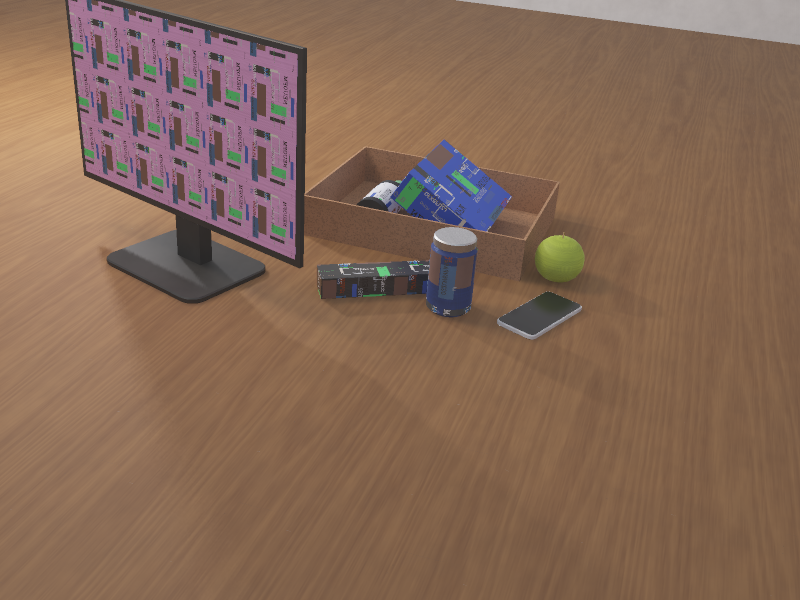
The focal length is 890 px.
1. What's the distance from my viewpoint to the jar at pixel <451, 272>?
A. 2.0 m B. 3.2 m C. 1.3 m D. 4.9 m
C
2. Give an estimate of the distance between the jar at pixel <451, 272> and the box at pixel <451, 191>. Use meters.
0.3 m
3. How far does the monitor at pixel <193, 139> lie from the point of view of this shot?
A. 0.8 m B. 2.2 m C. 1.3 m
C
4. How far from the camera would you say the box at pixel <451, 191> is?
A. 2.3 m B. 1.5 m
B
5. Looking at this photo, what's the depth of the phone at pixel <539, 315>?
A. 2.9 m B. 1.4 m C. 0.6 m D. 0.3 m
B
